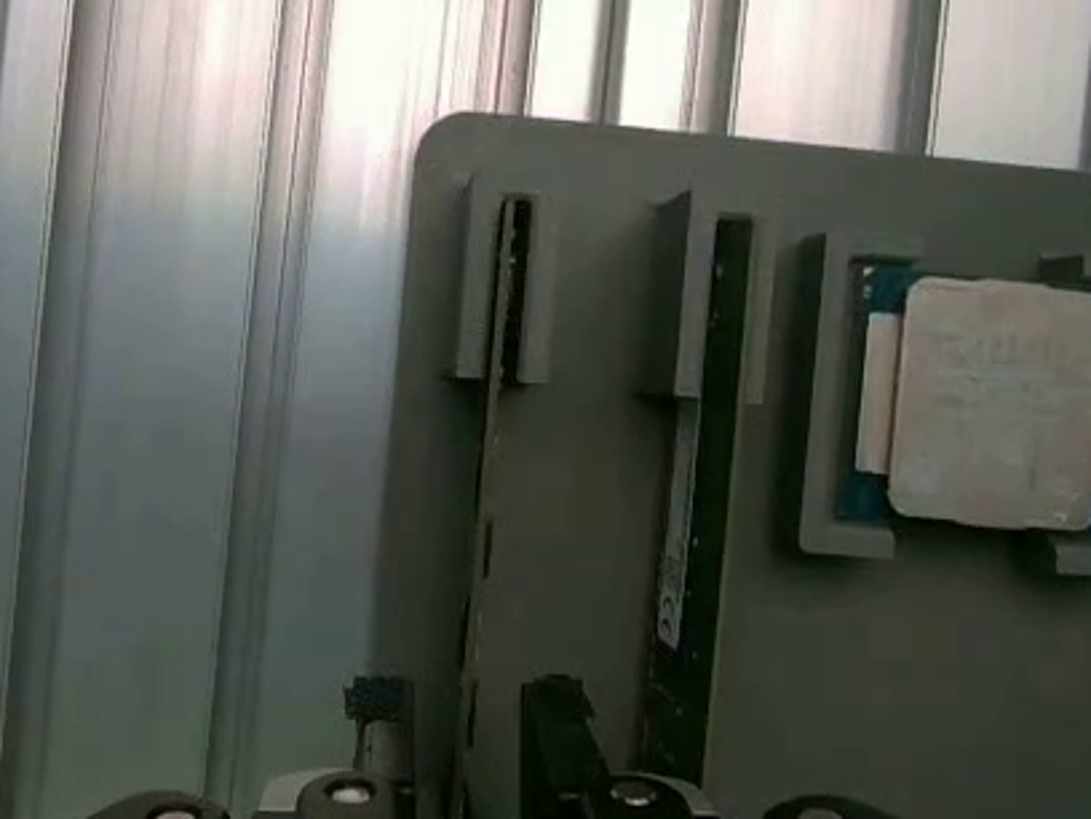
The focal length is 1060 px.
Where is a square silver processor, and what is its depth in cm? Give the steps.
Pixel: (1014, 368)
Edge pixels: (997, 525), (1023, 286)
Apparent size = √((1023 − 997)² + (525 − 286)²) = 240 px
Physical size ≈ 4.2 cm
Depth = focal length × physical size ÷ apparent size = 1060 × 4.2 ÷ 240 = 18.6 cm
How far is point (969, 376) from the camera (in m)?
0.184
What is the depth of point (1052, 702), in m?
0.197
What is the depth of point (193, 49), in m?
0.200
